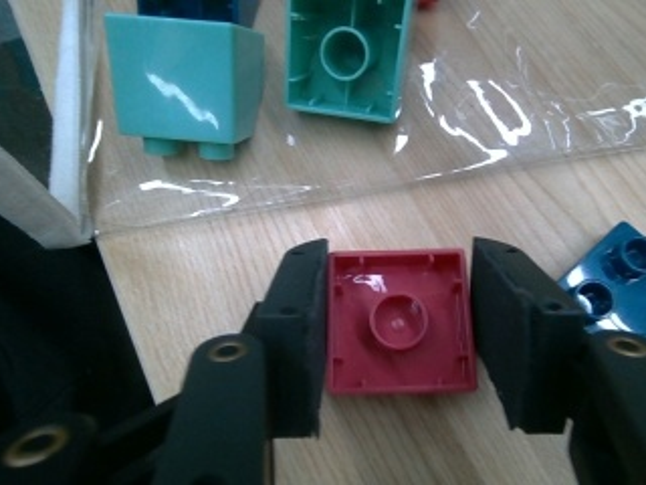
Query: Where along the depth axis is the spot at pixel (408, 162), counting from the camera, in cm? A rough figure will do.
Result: 12 cm
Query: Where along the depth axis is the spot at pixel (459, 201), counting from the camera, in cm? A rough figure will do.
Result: 12 cm
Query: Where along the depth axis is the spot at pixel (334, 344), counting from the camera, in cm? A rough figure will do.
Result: 9 cm
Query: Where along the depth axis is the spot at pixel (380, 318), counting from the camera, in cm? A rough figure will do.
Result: 9 cm
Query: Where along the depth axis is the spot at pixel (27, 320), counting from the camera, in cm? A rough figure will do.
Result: 18 cm
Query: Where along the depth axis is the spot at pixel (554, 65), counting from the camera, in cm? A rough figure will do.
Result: 13 cm
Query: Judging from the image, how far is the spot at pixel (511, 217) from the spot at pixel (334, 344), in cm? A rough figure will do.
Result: 6 cm
